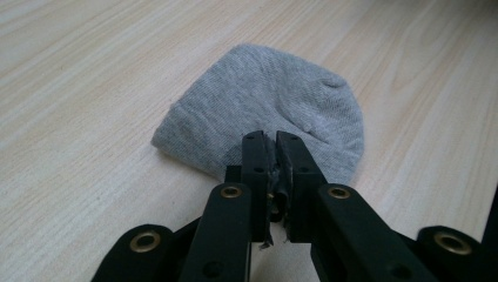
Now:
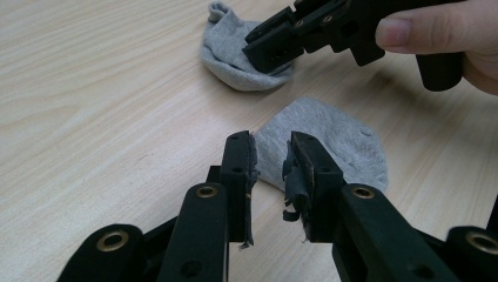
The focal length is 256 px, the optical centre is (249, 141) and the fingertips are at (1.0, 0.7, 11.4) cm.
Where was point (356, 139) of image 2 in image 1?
[317, 95]
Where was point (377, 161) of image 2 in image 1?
[350, 121]
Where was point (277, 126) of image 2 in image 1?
[204, 92]
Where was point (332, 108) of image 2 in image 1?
[284, 55]
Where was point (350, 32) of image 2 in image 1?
out of view
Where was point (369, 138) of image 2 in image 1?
[336, 90]
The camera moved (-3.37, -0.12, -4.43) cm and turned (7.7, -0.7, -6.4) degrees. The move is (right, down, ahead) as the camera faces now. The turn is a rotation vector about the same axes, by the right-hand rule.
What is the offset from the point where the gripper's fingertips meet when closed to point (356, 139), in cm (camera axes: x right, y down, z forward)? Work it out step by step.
In image 1: (317, 95)
Lens distortion: small
Corrected for the turn = (317, 95) rotated by (-7.7, 0.7, 6.4) degrees = (322, 138)
Disparity in x = 322 - 356 = -34 px
Pixels from centre = 322 - 249 = 73 px
Depth = (focal length · move right - pixels from centre · move ahead) / disparity = (256 · (-3.37) - 73 · (-4.43)) / (-34) = (-862.72 - (-323.39)) / (-34) = -539.33 / (-34) = 15.9 cm
Right of the camera = (x - centre x) · depth / focal length = (356 - 249) · 15.9 / 256 = 6.6 cm
Down from the camera = (y - centre y) · depth / focal length = (139 - 141) · 15.9 / 256 = -0.1 cm
From the fingertips = (right, down, depth) - fingertips = (6.6, -0.1, 15.9) - (1.0, 0.7, 11.4) = (5.6, -0.8, 4.5) cm
Between the fingers? no
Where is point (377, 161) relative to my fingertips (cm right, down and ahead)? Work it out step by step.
In image 1: (350, 121)
Lens distortion: small
Corrected for the turn = (350, 121) rotated by (-7.7, 0.7, 6.4) degrees = (353, 167)
Disparity in x = 353 - 377 = -24 px
Pixels from centre = 353 - 249 = 104 px
Depth = (focal length · move right - pixels from centre · move ahead) / disparity = (256 · (-3.37) - 104 · (-4.43)) / (-24) = (-862.72 - (-460.72)) / (-24) = -402 / (-24) = 16.8 cm
Right of the camera = (x - centre x) · depth / focal length = (377 - 249) · 16.8 / 256 = 8.4 cm
Down from the camera = (y - centre y) · depth / focal length = (161 - 141) · 16.8 / 256 = 1.3 cm
From the fingertips = (right, down, depth) - fingertips = (8.4, 1.3, 16.8) - (1.0, 0.7, 11.4) = (7.4, 0.6, 5.4) cm
Between the fingers? no
